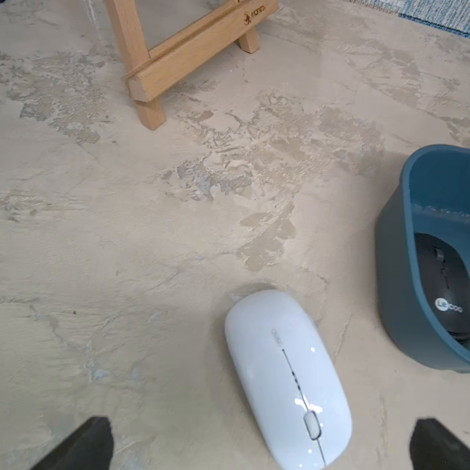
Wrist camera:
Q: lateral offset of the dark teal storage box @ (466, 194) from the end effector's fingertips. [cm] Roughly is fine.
Right: 18 cm

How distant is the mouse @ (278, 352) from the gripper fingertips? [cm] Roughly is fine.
10 cm

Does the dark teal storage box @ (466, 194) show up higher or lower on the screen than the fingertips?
Higher

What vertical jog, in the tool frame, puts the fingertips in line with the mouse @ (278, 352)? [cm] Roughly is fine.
Down: 5 cm

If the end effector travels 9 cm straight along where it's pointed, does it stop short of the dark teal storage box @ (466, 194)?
Yes

